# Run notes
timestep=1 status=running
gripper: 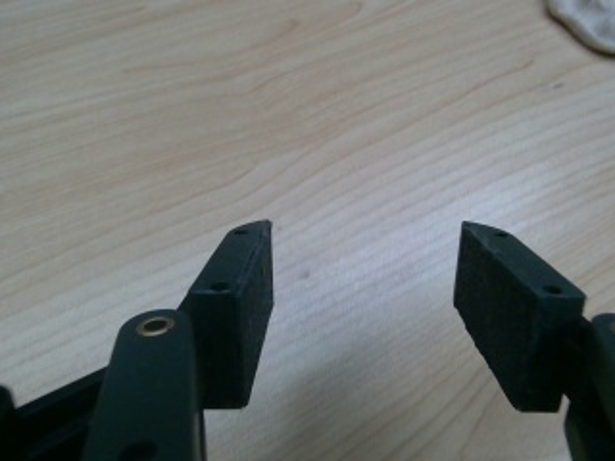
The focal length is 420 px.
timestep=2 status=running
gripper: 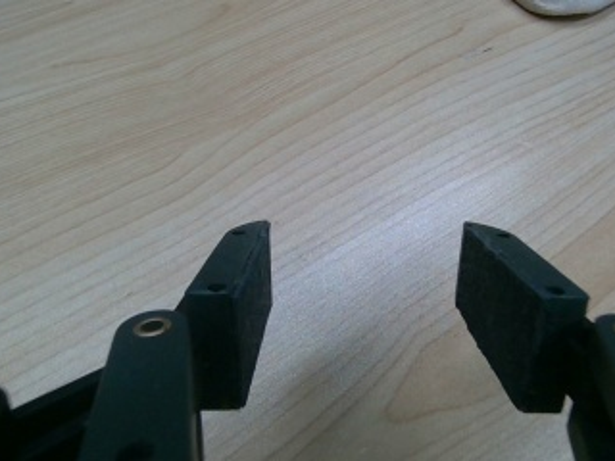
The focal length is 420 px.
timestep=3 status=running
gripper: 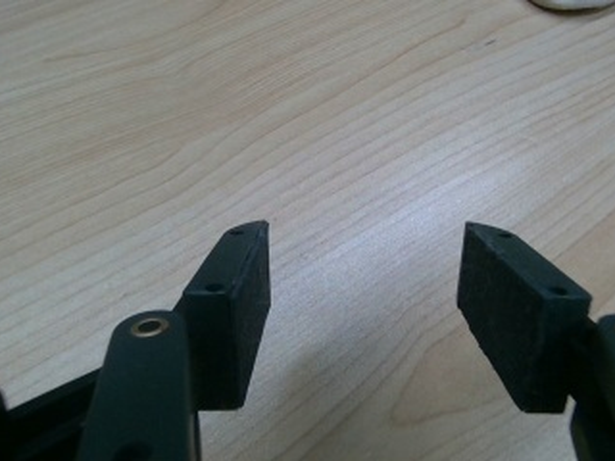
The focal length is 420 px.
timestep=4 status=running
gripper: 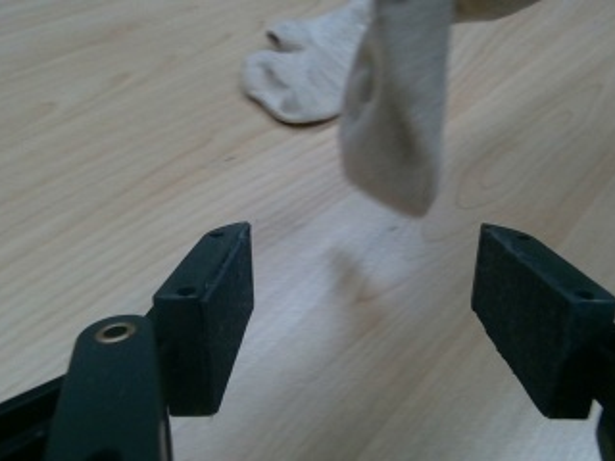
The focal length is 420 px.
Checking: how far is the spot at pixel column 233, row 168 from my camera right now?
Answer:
Approx. 22.4 cm
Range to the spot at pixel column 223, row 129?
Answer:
Approx. 24.5 cm
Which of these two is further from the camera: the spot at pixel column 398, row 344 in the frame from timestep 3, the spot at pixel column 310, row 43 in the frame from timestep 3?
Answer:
The spot at pixel column 310, row 43 in the frame from timestep 3
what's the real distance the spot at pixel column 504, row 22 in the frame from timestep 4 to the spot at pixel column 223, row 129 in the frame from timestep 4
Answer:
Approx. 26.6 cm
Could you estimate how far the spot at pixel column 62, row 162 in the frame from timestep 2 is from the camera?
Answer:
Approx. 18.2 cm
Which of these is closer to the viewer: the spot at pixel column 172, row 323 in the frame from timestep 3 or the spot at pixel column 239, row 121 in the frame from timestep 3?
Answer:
The spot at pixel column 172, row 323 in the frame from timestep 3
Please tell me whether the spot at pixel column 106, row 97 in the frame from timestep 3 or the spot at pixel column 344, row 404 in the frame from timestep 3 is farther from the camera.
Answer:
The spot at pixel column 106, row 97 in the frame from timestep 3
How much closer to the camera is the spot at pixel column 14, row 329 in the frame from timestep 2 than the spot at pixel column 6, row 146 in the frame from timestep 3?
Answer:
4.0 cm
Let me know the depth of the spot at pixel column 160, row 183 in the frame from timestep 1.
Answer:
Approx. 17.7 cm
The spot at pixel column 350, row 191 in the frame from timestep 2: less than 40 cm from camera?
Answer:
Yes
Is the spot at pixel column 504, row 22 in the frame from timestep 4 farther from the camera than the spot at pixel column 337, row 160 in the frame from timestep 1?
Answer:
Yes
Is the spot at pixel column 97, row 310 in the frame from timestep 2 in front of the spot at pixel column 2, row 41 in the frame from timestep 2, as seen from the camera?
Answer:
Yes
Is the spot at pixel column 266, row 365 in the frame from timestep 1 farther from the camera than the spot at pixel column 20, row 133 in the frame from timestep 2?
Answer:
No
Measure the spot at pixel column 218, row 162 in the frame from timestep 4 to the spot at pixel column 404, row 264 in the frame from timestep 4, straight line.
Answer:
Approx. 11.3 cm
